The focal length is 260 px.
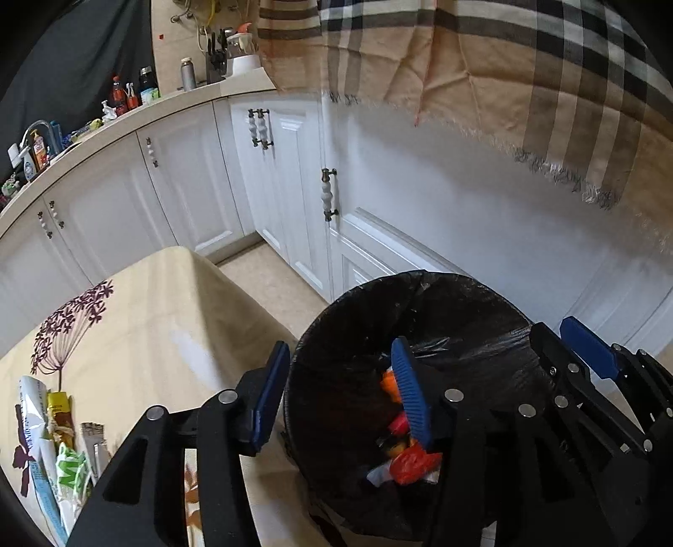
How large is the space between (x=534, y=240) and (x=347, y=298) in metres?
0.23

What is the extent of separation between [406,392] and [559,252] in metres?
0.26

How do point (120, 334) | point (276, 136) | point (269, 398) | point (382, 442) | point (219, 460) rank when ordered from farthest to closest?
point (276, 136) → point (382, 442) → point (120, 334) → point (269, 398) → point (219, 460)

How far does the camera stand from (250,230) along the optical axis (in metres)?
1.12

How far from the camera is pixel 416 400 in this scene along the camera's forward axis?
0.257ft

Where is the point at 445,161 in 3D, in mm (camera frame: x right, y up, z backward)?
(131, 150, -277)

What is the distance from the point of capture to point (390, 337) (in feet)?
1.05

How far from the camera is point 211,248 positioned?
1.04m

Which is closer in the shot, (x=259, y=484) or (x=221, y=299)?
(x=259, y=484)

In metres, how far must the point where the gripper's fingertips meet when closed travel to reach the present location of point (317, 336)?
0.12

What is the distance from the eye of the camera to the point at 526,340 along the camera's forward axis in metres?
0.22

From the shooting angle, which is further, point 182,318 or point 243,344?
point 243,344

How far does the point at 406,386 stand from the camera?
0.09 m

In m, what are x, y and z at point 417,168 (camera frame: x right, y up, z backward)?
(0.105, 0.156, -0.319)

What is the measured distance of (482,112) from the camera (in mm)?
161

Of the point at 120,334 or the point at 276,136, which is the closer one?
the point at 120,334

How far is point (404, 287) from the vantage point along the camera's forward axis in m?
0.29

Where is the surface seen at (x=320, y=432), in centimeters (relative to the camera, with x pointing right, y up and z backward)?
(-1.8, -13.6, -20.5)

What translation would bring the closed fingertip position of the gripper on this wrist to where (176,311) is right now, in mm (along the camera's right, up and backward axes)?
(-123, 13, -34)

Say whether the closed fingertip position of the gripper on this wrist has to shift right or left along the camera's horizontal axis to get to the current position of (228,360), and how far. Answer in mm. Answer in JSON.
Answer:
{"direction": "left", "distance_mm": 76}

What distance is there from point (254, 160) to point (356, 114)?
20.86 inches

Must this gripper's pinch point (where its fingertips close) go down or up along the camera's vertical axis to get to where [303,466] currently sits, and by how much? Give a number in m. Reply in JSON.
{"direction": "down", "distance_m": 0.103}

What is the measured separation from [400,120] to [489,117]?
0.16 metres

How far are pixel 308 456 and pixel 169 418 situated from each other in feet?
0.49

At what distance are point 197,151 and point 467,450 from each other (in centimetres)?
102.7

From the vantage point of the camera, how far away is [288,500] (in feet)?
0.32

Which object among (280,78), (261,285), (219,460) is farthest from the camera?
(261,285)
